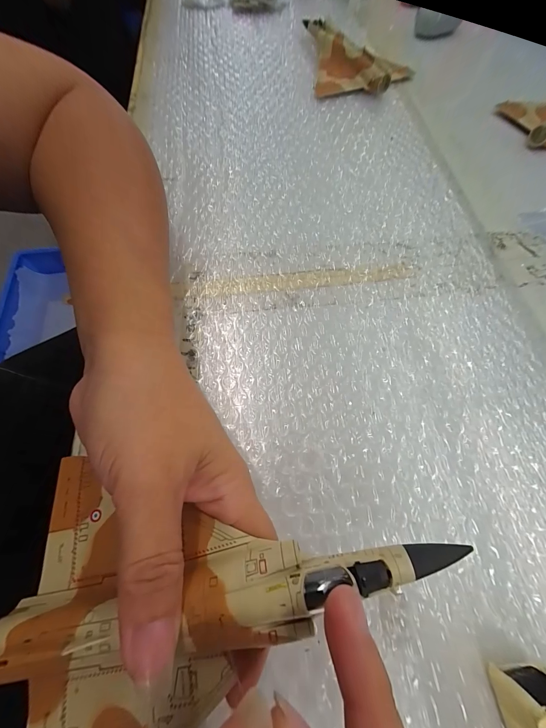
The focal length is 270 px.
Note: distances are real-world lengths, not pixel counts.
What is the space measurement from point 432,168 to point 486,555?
0.284m

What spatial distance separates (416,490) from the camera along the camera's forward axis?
5.49 inches

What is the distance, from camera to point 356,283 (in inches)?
7.57

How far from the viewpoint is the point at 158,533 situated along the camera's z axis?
3.39 inches

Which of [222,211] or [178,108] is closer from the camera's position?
[222,211]

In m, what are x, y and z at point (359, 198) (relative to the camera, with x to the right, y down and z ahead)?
(0.072, -0.137, 0.224)

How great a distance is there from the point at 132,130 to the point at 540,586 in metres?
0.340

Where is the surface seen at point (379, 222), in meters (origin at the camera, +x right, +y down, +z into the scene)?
(0.083, -0.111, 0.212)

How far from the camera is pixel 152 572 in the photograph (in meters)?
0.083

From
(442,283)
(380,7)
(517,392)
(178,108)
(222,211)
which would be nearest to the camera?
(517,392)

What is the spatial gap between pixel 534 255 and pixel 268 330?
215 millimetres

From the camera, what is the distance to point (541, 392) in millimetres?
159

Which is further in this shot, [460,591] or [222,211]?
[222,211]

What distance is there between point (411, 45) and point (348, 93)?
19.6 centimetres

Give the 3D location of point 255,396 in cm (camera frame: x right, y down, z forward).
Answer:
(-1.0, 1.9, 16.0)

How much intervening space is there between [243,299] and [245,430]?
8.9 centimetres

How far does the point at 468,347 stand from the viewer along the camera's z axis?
17.0cm

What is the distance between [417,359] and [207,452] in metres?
0.138

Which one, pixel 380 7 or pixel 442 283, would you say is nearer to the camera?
pixel 442 283

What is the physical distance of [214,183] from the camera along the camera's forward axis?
0.761 ft

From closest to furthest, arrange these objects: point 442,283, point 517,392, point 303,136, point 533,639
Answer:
1. point 533,639
2. point 517,392
3. point 442,283
4. point 303,136

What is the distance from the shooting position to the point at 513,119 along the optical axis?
273 mm

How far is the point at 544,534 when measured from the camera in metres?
0.132
